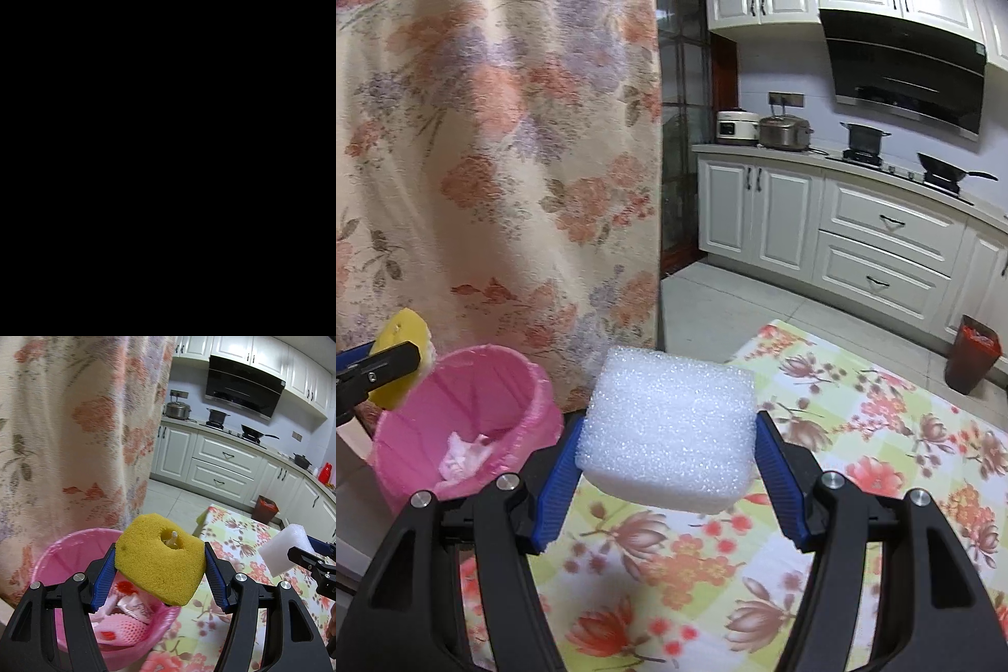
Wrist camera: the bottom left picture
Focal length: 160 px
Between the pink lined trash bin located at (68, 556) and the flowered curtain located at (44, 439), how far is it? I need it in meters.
0.218 metres
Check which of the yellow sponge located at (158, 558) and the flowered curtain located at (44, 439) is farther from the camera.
the flowered curtain
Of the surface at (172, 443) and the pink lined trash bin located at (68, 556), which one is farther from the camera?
the surface at (172, 443)
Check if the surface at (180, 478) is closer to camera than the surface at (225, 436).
no
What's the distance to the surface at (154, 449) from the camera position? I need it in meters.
1.752 metres
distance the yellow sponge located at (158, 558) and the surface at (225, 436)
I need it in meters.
1.618 metres
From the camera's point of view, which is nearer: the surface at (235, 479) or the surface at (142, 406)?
the surface at (142, 406)
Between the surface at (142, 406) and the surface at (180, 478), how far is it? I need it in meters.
1.484 metres
